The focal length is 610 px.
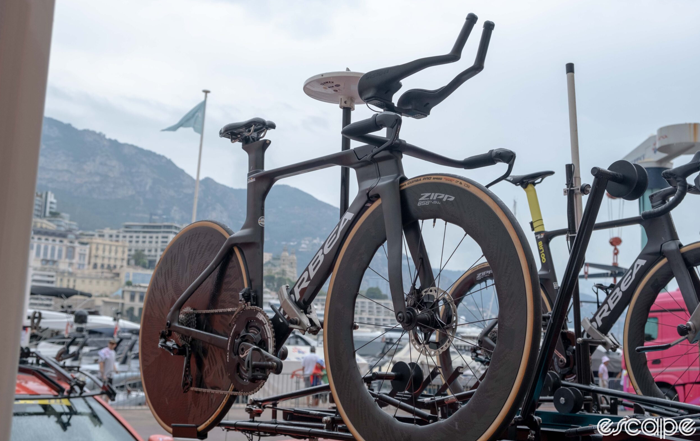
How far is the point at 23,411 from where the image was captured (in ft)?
14.8

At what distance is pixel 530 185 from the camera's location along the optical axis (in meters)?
4.49

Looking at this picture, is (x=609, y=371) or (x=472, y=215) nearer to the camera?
(x=472, y=215)

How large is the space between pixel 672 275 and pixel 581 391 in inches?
39.3

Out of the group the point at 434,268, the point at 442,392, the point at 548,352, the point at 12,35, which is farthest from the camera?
the point at 442,392

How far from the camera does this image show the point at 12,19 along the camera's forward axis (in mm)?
1079

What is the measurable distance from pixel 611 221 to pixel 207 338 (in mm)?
2588

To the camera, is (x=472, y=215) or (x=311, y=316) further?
(x=311, y=316)

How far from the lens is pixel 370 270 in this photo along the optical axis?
2348 millimetres

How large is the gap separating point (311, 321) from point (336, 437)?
502 millimetres

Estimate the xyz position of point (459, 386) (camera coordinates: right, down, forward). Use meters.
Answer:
(0.65, 0.99, 3.66)

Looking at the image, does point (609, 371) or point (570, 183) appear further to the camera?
point (609, 371)

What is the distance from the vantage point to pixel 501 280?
71.6 inches

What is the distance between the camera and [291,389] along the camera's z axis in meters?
15.8

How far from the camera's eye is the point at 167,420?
10.6ft

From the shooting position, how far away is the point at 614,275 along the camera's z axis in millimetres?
5236

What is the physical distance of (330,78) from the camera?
302cm

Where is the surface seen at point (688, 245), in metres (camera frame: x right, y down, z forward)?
(1.93, 0.14, 3.48)

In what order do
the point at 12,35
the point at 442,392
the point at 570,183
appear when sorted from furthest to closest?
1. the point at 570,183
2. the point at 442,392
3. the point at 12,35

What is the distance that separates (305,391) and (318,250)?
2.52ft

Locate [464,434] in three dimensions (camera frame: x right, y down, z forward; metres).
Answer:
(0.33, 0.62, 1.77)

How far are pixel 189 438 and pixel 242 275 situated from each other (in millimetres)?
869

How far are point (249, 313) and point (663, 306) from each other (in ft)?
26.4
